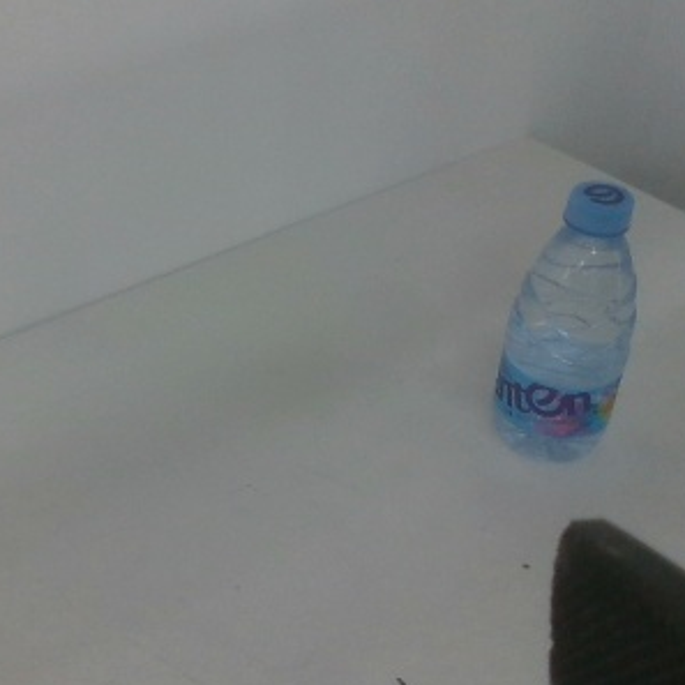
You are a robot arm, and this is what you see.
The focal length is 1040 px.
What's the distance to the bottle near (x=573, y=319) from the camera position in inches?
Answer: ~21.1 inches.
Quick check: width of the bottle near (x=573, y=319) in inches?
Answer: ~2.4 inches.
